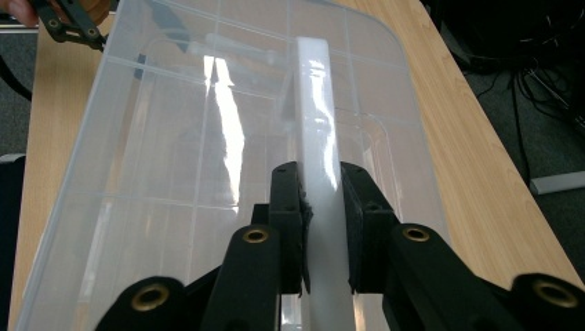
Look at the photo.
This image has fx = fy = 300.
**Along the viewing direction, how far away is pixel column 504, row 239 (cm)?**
37.3 cm

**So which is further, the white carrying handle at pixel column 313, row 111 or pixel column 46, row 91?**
Pixel column 46, row 91

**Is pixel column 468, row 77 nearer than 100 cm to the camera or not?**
No

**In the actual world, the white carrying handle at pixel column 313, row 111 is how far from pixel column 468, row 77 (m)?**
1.628 m

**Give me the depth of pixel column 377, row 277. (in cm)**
7.9 cm

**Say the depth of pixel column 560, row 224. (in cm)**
118.0 cm

